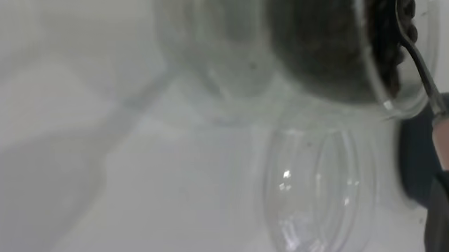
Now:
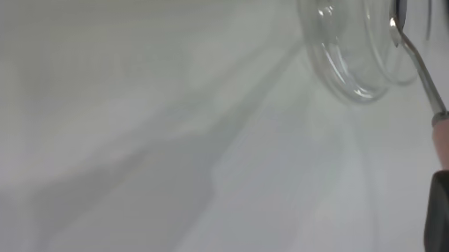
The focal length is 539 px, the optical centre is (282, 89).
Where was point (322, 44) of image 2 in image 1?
[280, 222]
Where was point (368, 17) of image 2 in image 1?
[321, 192]
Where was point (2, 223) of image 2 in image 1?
out of view
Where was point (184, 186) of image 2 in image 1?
out of view
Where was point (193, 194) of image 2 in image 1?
out of view
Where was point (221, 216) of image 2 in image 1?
out of view
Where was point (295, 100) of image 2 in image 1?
out of view
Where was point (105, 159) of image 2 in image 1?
out of view
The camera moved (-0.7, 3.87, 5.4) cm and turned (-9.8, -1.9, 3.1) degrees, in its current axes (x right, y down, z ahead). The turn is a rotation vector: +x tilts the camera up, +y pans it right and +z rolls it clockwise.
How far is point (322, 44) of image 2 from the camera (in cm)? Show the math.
Match in image 1: (280, 222)
Lens distortion: small
Without the rotation = (280, 222) rotated by (9.8, 1.9, -3.1) degrees = (302, 127)
Parallax in y = 127 - 44 = 83 px
Pixels from centre = 127 - 89 = 38 px
Depth = (focal length × move down - pixels from centre × move ahead) / parallax = (539 × 3.87 - 38 × 5.4) / 83 = (2085.93 - 205.2) / 83 = 1880.73 / 83 = 22.7 cm
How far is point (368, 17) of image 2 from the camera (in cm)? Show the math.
Match in image 1: (321, 192)
Lens distortion: small
Without the rotation = (321, 192) rotated by (9.8, 1.9, -3.1) degrees = (341, 96)
Parallax in y = 96 - 17 = 79 px
Pixels from centre = 96 - 89 = 7 px
Depth = (focal length × move down - pixels from centre × move ahead) / parallax = (539 × 3.87 - 7 × 5.4) / 79 = (2085.93 - 37.8) / 79 = 2048.13 / 79 = 25.9 cm
